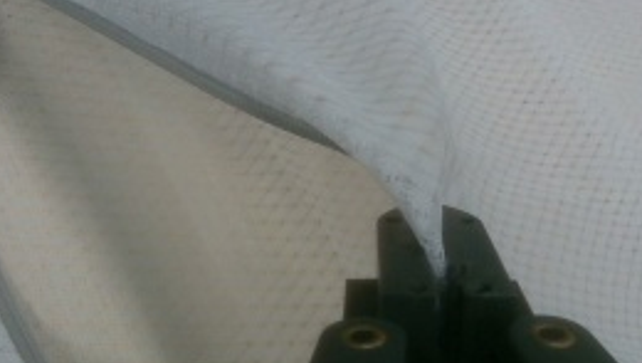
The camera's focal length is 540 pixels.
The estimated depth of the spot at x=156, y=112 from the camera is 20.3 centimetres.
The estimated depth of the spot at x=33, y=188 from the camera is 18.7 centimetres.
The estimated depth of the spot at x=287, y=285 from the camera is 18.6 centimetres.
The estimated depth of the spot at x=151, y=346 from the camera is 17.3 centimetres.
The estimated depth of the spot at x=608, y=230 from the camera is 22.7 centimetres.
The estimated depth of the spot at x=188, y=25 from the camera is 17.1 centimetres.
